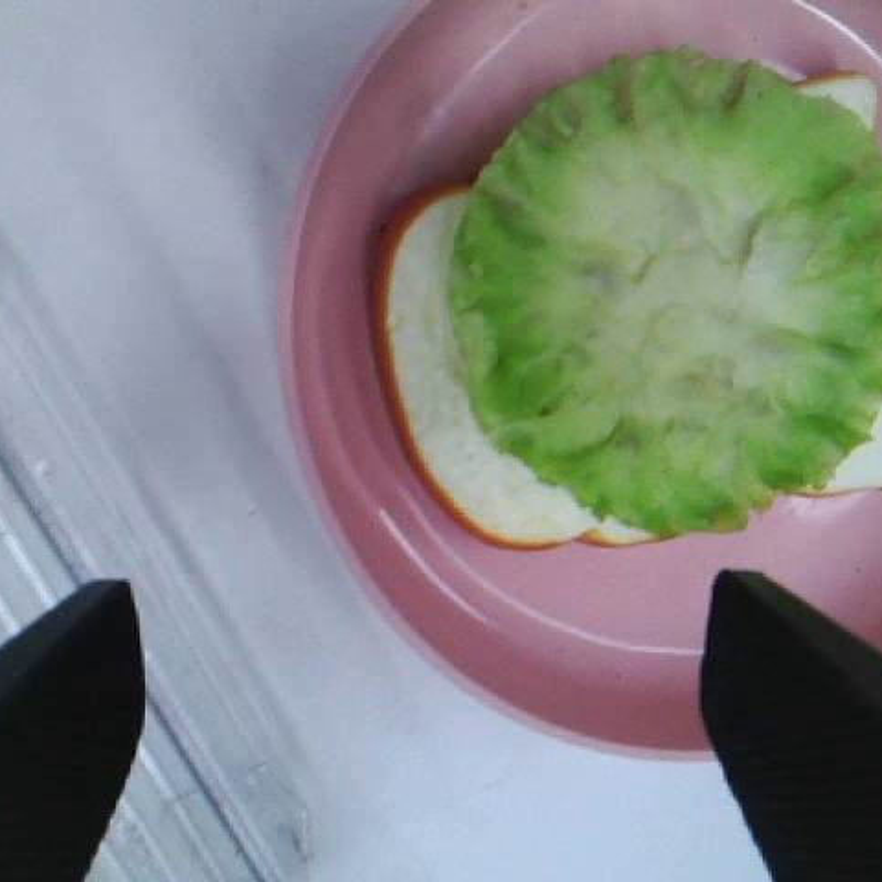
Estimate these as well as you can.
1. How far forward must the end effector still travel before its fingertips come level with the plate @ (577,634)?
About 0.106 m
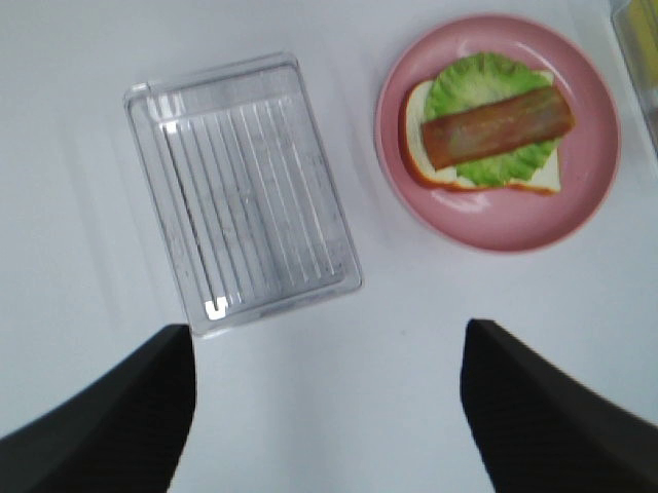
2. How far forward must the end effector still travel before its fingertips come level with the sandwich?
About 0.312 m
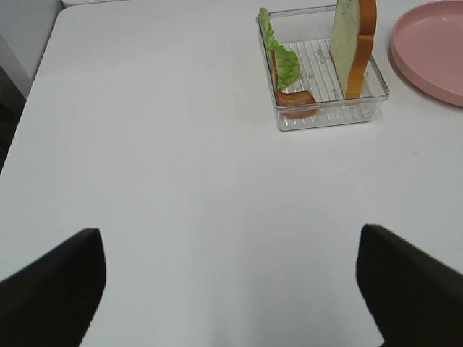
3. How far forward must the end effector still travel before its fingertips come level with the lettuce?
About 0.431 m
